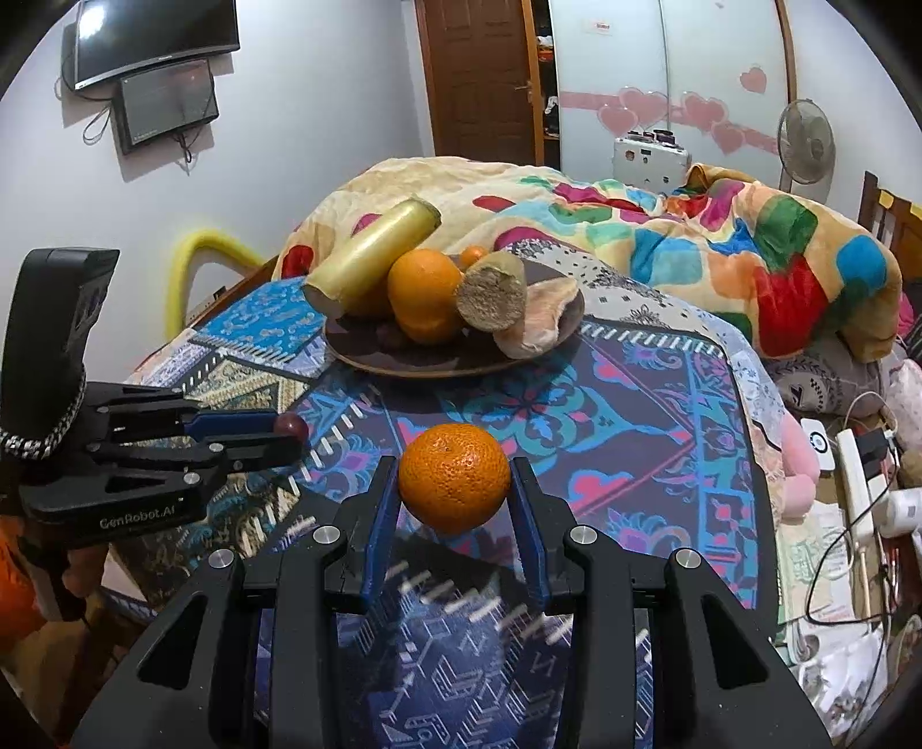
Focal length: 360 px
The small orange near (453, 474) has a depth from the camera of 103 millimetres.
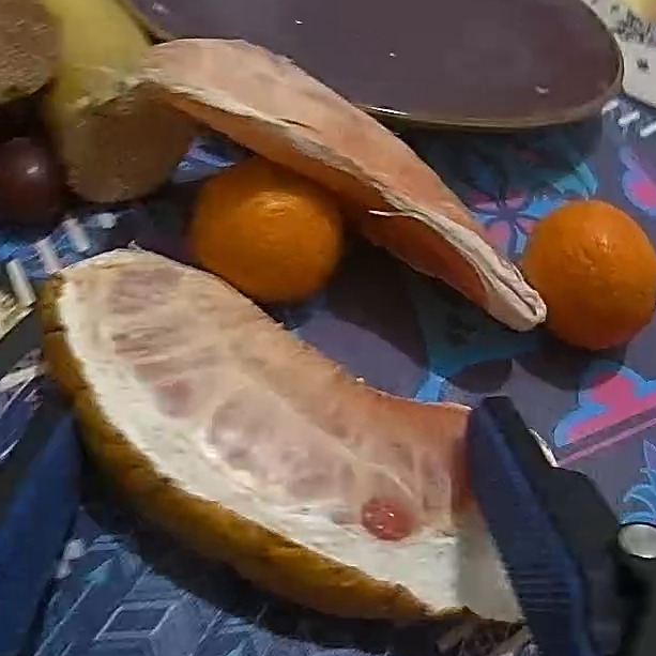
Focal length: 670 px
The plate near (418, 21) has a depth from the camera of 248 millimetres.
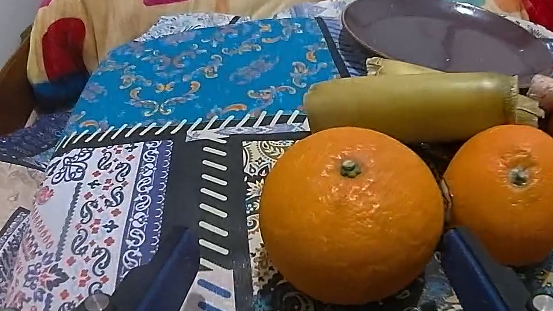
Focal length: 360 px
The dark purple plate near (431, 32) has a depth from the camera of 314 millimetres.
